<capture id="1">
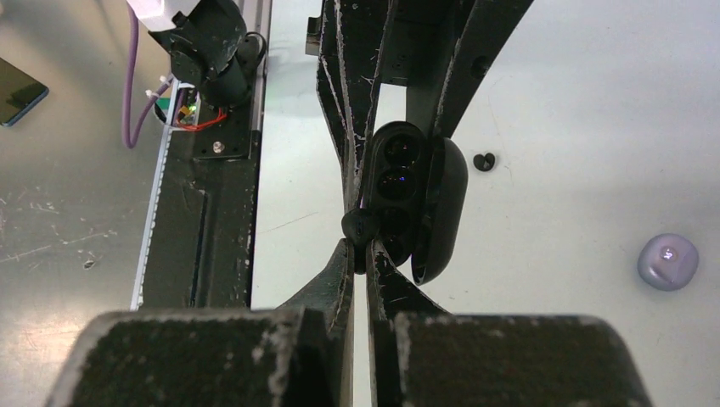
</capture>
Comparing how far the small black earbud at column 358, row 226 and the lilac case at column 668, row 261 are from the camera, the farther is the lilac case.
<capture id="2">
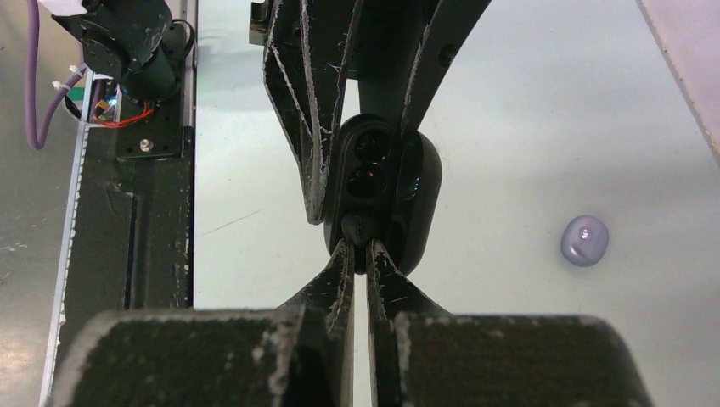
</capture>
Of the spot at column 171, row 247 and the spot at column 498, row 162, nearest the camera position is the spot at column 171, row 247.
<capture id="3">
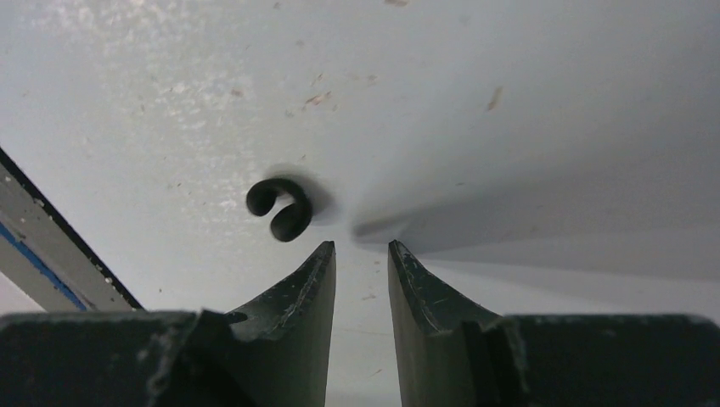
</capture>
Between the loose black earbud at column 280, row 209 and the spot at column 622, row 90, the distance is 121 mm.
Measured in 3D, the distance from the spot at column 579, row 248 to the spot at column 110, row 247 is 248 mm.
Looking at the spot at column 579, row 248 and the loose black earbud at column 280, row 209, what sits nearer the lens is the spot at column 579, row 248.
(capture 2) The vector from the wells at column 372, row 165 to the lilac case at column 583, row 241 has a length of 382 mm.
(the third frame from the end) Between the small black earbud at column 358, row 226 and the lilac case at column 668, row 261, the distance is 397 mm.
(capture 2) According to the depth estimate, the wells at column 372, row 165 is 143 mm from the camera.
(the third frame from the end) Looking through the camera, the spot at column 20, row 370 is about 379 mm away.
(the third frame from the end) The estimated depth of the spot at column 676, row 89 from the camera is 481 mm.
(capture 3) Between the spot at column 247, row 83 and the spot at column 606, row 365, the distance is 122 mm.
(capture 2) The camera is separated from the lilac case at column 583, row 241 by 423 mm.
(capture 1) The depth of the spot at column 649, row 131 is 460 mm.
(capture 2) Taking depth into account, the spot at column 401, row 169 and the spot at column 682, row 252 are 507 mm apart.
